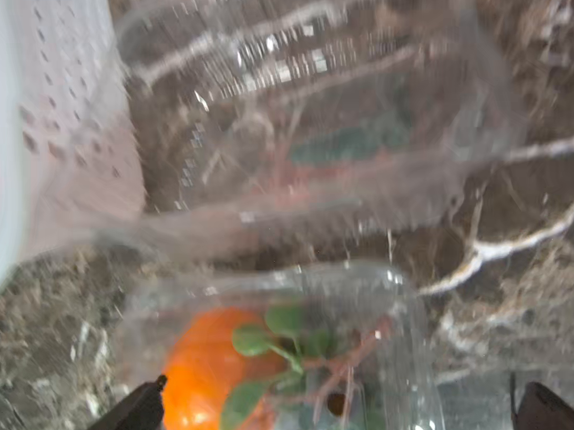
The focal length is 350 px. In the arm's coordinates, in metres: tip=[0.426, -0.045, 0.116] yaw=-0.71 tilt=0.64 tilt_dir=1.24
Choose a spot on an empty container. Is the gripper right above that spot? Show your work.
Empty container: pixel (311, 94)
Where the gripper would land: (387, 323)
Offset right in the image ≈ -0.043 m
Offset up in the image ≈ 0.121 m
Image right, in the arm's axes = (cos(yaw), sin(yaw)) = (cos(-0.71), sin(-0.71)) = (0.758, -0.652)
Image up, in the arm's axes = (-sin(yaw), cos(yaw)) = (0.652, 0.758)
Move = offset right × image right + offset up × image up = -0.043 × (0.758, -0.652) + 0.121 × (0.652, 0.758) = (0.046, 0.120) m
New position = tip + move = (0.426, -0.045) + (0.046, 0.120) = (0.472, 0.075) m
Length of the move = √(0.046² + 0.120²) = 0.129 m
Lined up (within 0.02 m)? 0.129 ≥ 0.02, so no
